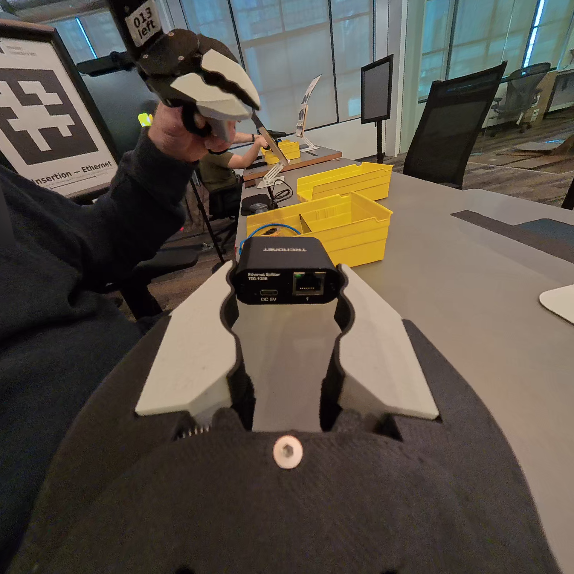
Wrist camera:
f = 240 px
Tell me: the spot at (306, 85) or the spot at (4, 369), which is nearer the camera?
A. the spot at (306, 85)
B. the spot at (4, 369)
B.
What's the spatial distance between the spot at (295, 347) and the spot at (522, 166)?
A. 396.8 centimetres
B. 158.7 centimetres
C. 250.9 centimetres
D. 627.5 centimetres
A.
Give the 3D distance separating the spot at (355, 345) and the spot at (4, 369).
A. 26.4 centimetres
B. 13.9 centimetres
C. 7.3 centimetres
A.
Depth-wise, the spot at (429, 265) or the spot at (522, 166): which comes first?
A. the spot at (522, 166)
B. the spot at (429, 265)
B.
Is the spot at (355, 345) more in the foreground than the spot at (295, 347)?
A. No
B. Yes
B.
In this picture, how far from the camera is the spot at (269, 239)?
A. 15.1 centimetres
B. 9.6 centimetres
C. 6.1 centimetres
A.
